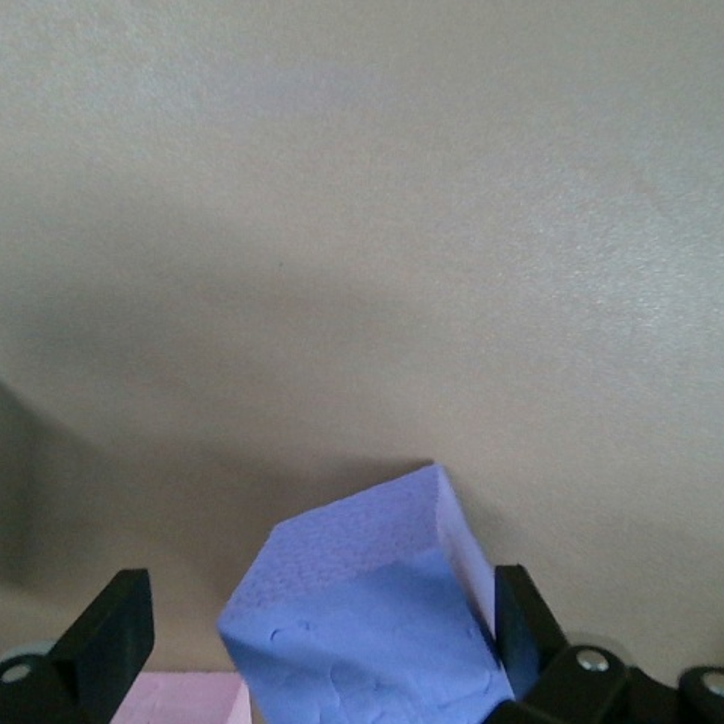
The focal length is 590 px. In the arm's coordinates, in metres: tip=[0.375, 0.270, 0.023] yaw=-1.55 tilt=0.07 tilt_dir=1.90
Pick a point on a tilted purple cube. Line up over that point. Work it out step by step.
Tilted purple cube: pixel (374, 619)
Where the gripper would land: (324, 576)
Error right in the picture ≈ 0.015 m
Error up in the picture ≈ 0.009 m (measured parallel to the ground, though from here the point appears below the landing spot)
Picture right, in the arm's axes = (cos(yaw), sin(yaw)) = (cos(-1.55), sin(-1.55)) = (0.021, -1.000)
Picture up, in the arm's axes = (-sin(yaw), cos(yaw)) = (1.000, 0.021)
Move = error right × picture right + error up × picture up = 0.015 × (0.021, -1.000) + 0.009 × (1.000, 0.021) = (0.009, -0.015) m
New position = tip + move = (0.375, 0.270) + (0.009, -0.015) = (0.384, 0.255) m
Distance to move = √(0.009² + (-0.015)²) = 0.017 m
Lined up before the move (within 0.02 m)? 0.017 < 0.02, so yes
